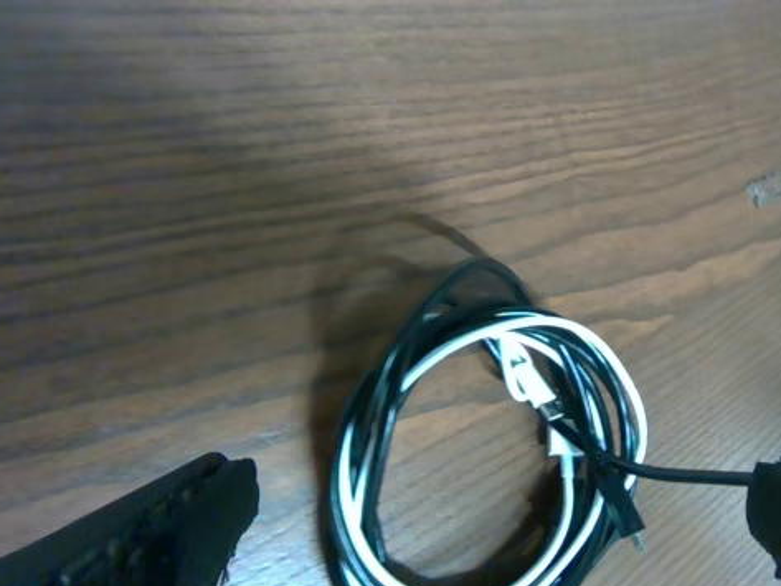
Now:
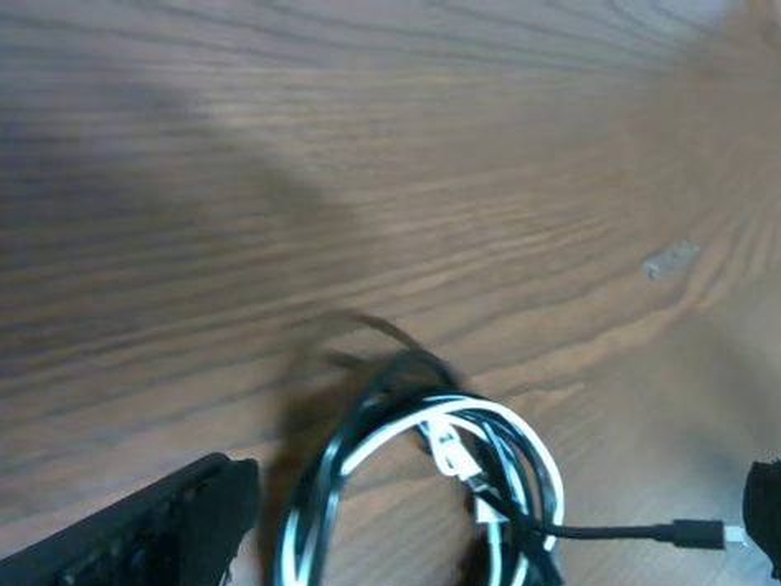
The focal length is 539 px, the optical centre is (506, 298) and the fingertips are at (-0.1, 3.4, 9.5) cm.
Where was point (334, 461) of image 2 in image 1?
[393, 376]
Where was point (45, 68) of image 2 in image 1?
out of view
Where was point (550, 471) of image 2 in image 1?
[634, 404]
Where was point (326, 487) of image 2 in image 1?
[383, 399]
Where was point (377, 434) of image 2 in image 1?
[442, 349]
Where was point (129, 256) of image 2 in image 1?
[185, 142]
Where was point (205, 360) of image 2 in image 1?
[261, 258]
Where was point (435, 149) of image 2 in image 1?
[516, 44]
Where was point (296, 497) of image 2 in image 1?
[352, 409]
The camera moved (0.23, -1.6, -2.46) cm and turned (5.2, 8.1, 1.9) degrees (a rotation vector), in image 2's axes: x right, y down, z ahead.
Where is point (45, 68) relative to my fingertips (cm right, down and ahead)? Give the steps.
In image 1: out of view, so can't triangulate
Depth by eye ≈ 17.3 cm
Right of the camera ≈ -15.0 cm
Down from the camera ≈ -7.5 cm
From the fingertips = (right, down, depth) − fingertips = (-15.0, -7.5, 17.3) − (-0.1, 3.4, 9.5) = (-14.9, -10.9, 7.8) cm
Would closing now pinch that exact spot? no
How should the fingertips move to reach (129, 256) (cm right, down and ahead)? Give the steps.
In image 1: (185, 142)
Lens distortion: small
Without the rotation = (185, 142) rotated by (-5.2, -8.1, -1.9) degrees = (76, 194)
Disparity in y = 194 − 256 = -62 px
Pixels from centre = 194 − 298 = -104 px
Depth = (focal length × move down − pixels from centre × move ahead) / disparity = (539 × (-1.6) − (-104) × (-2.46)) / (-62) = (-862.4 − 255.84) / (-62) = -1118.24 / (-62) = 18.0 cm
Right of the camera = (x − centre x) × depth / focal length = (129 − 506) × 18.0 / 539 = -12.6 cm
Down from the camera = (y − centre y) × depth / focal length = (256 − 298) × 18.0 / 539 = -1.4 cm
From the fingertips = (right, down, depth) − fingertips = (-12.6, -1.4, 18.0) − (-0.1, 3.4, 9.5) = (-12.5, -4.8, 8.5) cm
Would closing now pinch that exact spot? no
